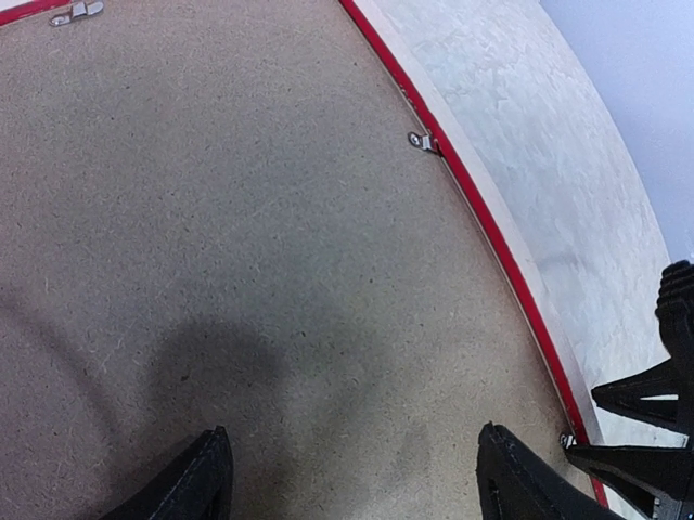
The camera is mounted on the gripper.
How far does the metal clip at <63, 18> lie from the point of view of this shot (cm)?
9.9 cm.
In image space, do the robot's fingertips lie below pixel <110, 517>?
No.
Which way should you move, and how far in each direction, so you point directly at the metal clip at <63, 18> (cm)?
Left 11.2 cm, up 12.9 cm.
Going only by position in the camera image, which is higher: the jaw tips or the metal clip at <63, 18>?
The metal clip at <63, 18>.
